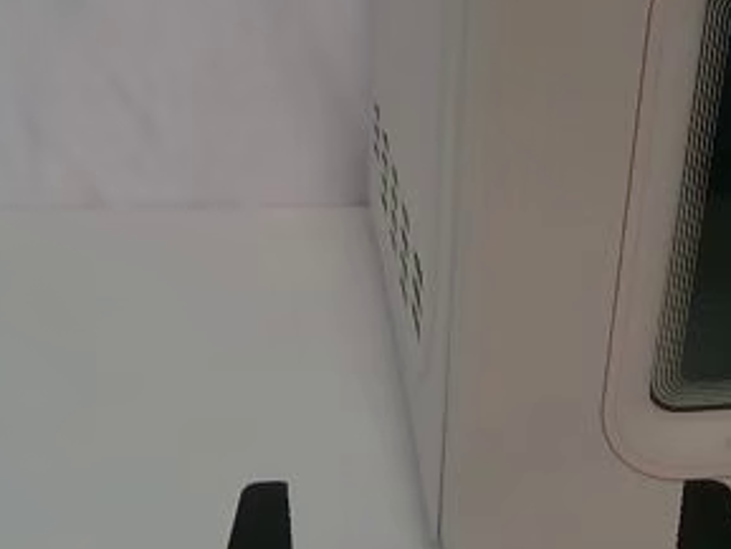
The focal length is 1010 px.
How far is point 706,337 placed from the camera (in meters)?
0.270

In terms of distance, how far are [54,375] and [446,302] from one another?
21.6 cm

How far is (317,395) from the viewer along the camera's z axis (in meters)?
0.419

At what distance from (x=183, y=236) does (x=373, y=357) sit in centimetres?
15.2

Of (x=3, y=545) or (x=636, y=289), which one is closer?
(x=636, y=289)

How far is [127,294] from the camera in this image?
1.599ft

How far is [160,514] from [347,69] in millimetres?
278

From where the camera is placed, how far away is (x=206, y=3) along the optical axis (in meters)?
0.525

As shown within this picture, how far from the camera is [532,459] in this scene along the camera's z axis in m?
0.279

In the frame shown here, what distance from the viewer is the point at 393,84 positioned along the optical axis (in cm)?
39.6

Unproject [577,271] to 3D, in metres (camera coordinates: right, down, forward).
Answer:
(0.053, -0.001, 0.251)

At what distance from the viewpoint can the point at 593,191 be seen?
24.0 centimetres

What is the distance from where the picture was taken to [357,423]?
40.1cm

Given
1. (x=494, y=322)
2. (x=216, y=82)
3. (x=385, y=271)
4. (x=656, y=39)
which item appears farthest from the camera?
(x=216, y=82)

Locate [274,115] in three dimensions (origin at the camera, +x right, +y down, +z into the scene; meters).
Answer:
(-0.050, -0.089, 0.558)

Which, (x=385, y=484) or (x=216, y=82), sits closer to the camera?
(x=385, y=484)

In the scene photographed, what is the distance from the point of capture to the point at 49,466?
377mm

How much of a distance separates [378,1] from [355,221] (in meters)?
0.135

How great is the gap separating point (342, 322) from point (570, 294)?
22.5 cm

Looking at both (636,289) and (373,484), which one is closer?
(636,289)

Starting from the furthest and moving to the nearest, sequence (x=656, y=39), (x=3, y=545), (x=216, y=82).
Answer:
(x=216, y=82), (x=3, y=545), (x=656, y=39)

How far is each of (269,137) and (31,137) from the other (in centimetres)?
12.9

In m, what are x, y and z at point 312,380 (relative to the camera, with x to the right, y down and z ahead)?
(-0.021, 0.044, 0.428)
